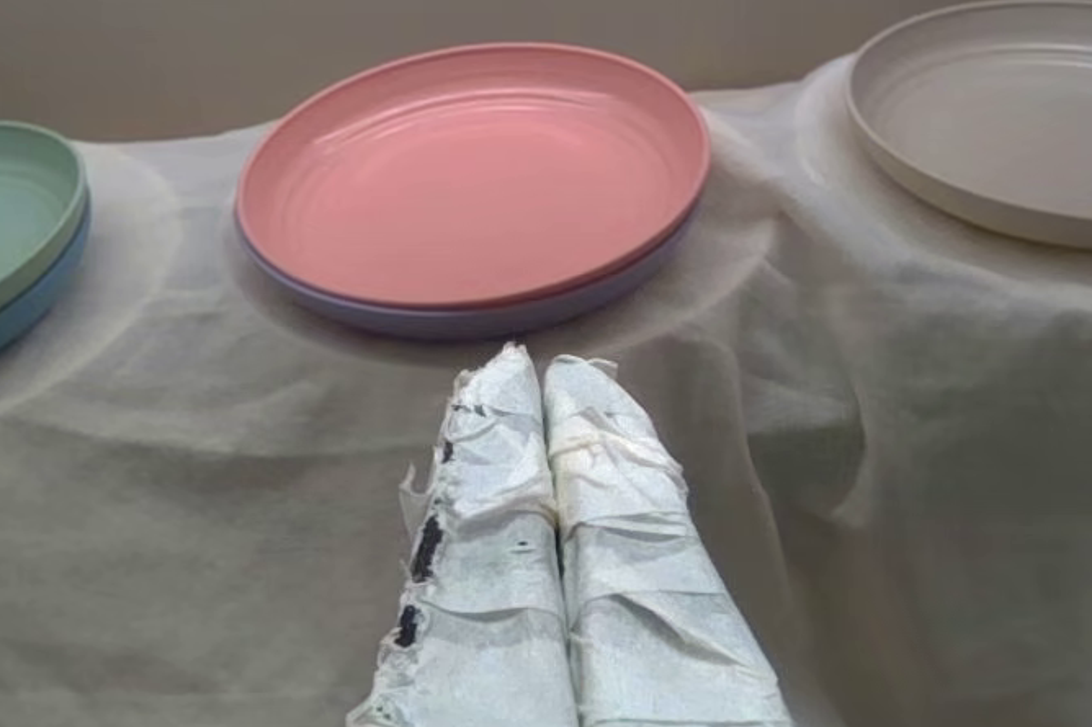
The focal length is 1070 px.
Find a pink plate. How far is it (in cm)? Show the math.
Pixel: (489, 169)
Edge pixels: (242, 176), (703, 176)
Size in the image = 703 − 242 = 461 px
Actual size ≈ 19.6 cm
Depth = focal length × actual size / size in the image = 1070 × 19.6 / 461 = 45.5 cm
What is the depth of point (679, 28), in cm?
63.5
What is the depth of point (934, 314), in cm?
38.8
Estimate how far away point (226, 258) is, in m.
0.45
